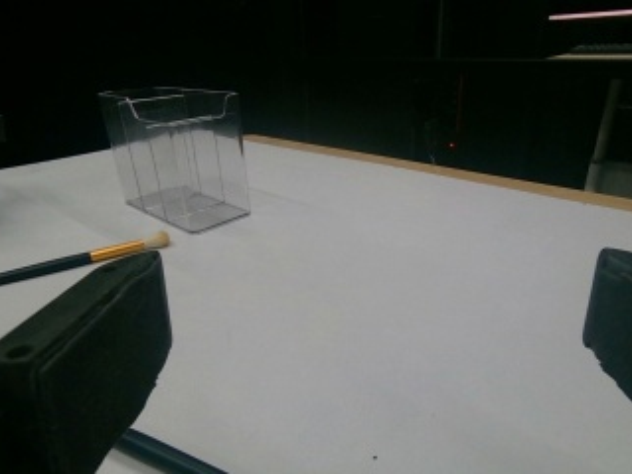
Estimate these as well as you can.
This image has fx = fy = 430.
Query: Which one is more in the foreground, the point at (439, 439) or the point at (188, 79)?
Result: point at (439, 439)
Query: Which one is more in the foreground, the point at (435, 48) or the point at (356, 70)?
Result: point at (356, 70)
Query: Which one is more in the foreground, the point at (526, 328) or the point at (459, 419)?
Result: point at (459, 419)
